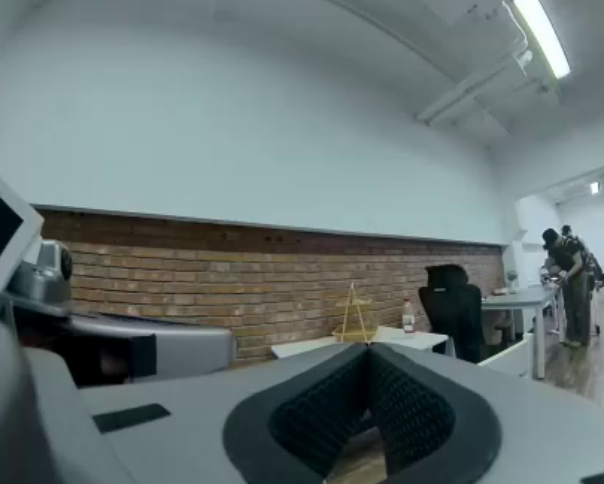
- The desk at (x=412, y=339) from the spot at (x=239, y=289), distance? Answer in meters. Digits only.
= 0.99
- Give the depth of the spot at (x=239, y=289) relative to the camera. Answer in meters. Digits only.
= 1.29
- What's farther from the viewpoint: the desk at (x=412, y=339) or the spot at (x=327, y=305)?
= spot at (x=327, y=305)
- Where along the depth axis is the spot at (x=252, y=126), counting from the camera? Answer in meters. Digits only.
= 1.35
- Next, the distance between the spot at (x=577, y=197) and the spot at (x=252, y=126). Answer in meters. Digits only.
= 6.08
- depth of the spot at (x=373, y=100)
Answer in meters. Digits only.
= 1.79
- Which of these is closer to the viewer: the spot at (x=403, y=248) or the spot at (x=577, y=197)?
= spot at (x=403, y=248)
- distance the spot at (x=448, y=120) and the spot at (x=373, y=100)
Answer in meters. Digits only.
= 1.29
